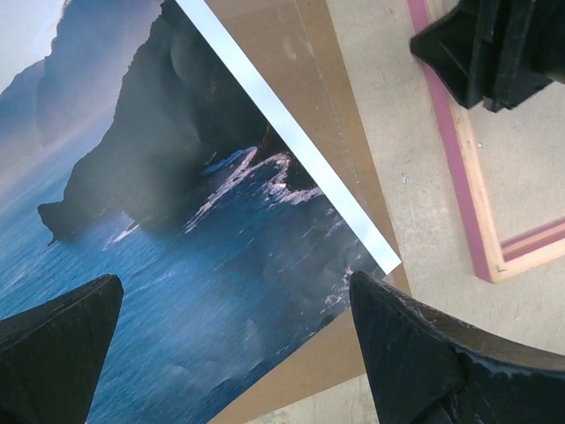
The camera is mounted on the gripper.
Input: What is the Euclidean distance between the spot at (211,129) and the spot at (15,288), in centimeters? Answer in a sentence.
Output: In the real scene, the spot at (211,129) and the spot at (15,288) are separated by 19.0 cm, point to point.
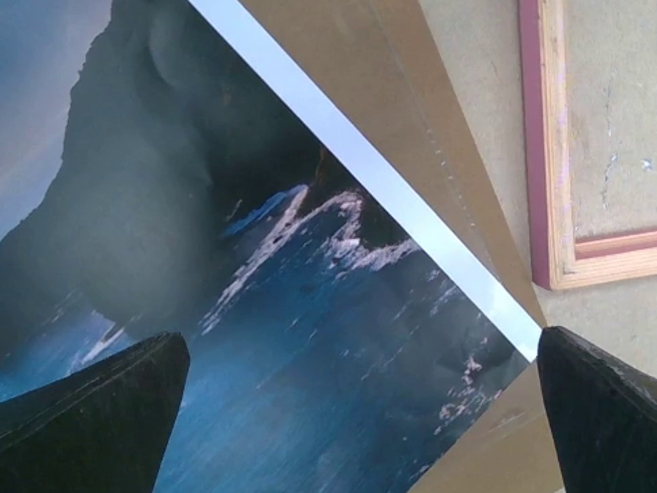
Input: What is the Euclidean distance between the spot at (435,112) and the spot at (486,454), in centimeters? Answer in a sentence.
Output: In the real scene, the spot at (435,112) and the spot at (486,454) are separated by 18.6 cm, point to point.
